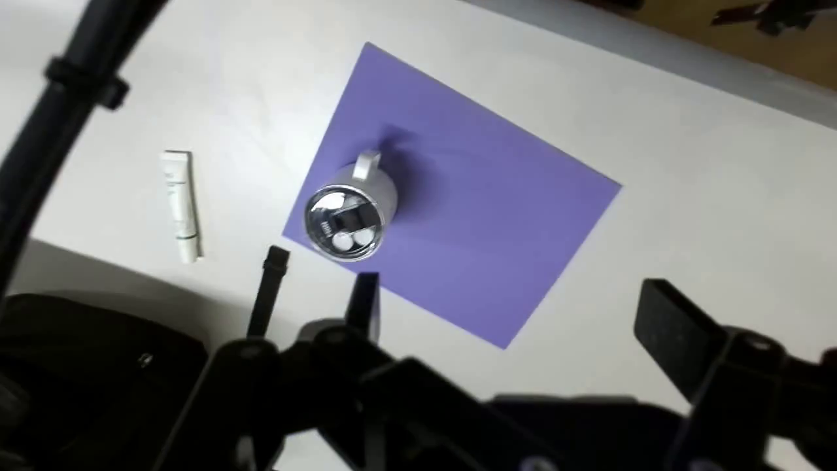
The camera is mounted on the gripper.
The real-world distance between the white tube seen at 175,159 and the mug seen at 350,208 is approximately 251 mm.
